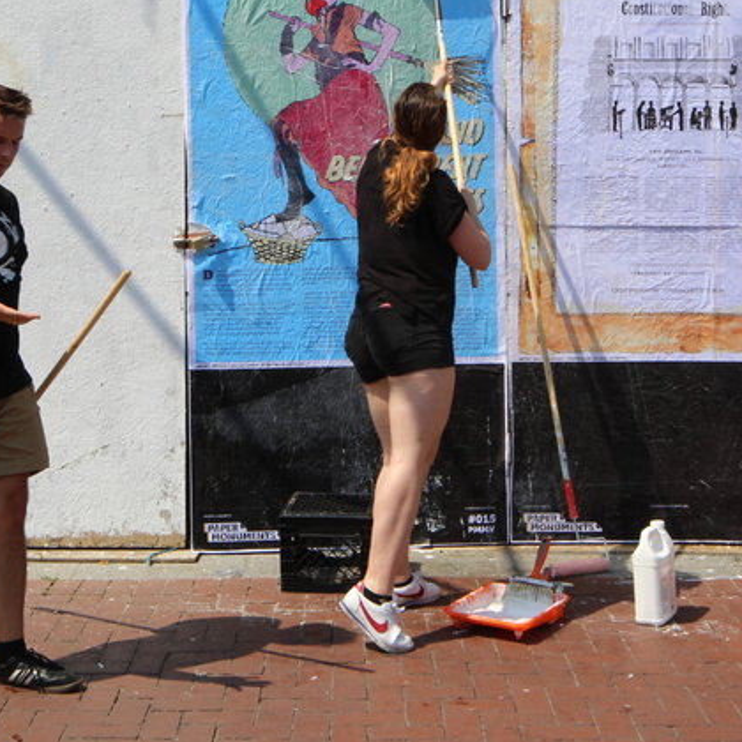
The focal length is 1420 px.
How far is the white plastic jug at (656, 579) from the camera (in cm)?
503.5
